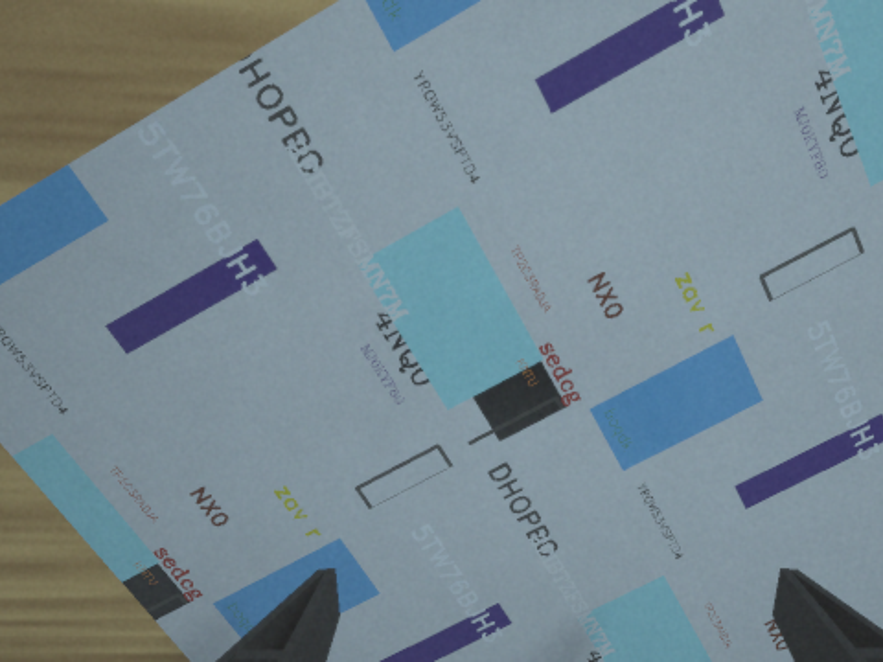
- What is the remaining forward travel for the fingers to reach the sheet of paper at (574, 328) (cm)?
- 3.2 cm
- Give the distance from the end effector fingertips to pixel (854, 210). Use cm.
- 9.7 cm
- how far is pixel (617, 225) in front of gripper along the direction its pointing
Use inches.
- 1.3 in
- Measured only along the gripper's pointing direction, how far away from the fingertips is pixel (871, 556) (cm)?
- 3.3 cm
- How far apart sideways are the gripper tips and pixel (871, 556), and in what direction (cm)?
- Right 8.0 cm
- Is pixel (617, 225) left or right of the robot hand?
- Right
